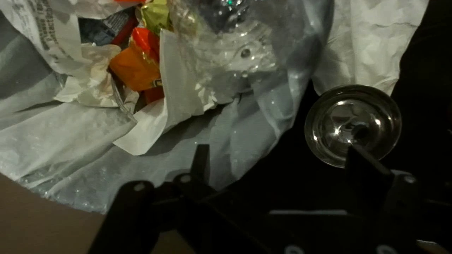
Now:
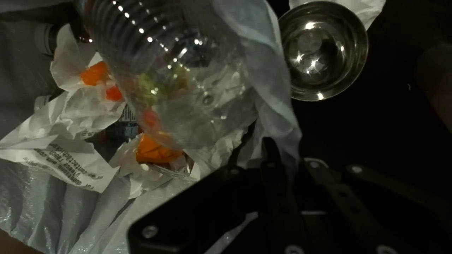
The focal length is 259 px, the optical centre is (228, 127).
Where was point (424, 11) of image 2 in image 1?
[438, 67]
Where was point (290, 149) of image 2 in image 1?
on the gripper
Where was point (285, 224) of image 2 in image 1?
on the gripper
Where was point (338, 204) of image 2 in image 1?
on the gripper
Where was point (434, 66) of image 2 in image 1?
out of view
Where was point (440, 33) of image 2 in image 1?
out of view
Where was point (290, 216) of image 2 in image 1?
on the gripper
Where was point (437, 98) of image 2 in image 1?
out of view
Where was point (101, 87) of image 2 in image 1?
hidden
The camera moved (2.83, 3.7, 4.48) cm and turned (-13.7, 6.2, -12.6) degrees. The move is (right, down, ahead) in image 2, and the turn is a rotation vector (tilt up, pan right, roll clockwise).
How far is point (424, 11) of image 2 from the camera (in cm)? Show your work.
Same point in image 1: (438, 67)
Lens distortion: small
Corrected for the turn = (438, 67) rotated by (13.7, -6.2, 12.6) degrees = (421, 51)
Parallax in y = 51 - 11 = 40 px
Pixels from centre = 51 - 127 = -76 px
Depth = (focal length * move down - pixels from centre * move ahead) / parallax = (259 * 3.7 - (-76) * 4.48) / 40 = (958.3 - (-340.48)) / 40 = 1298.78 / 40 = 32.5 cm
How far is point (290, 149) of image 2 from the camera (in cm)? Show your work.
Same point in image 1: it moves with the camera, so can't triangulate
Estimated depth ≈ 13.8 cm
